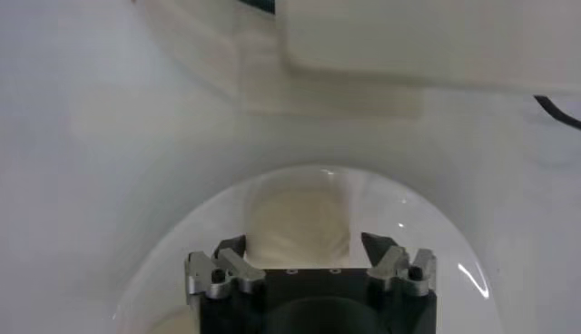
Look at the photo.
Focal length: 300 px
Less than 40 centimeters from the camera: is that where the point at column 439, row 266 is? yes
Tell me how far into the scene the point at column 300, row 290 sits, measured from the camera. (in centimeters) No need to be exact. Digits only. 15
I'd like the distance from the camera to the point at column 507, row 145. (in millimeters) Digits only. 295
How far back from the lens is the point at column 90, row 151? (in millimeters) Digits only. 228
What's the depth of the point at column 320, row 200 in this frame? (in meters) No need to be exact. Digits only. 0.25
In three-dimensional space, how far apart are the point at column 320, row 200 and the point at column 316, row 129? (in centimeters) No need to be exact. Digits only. 6
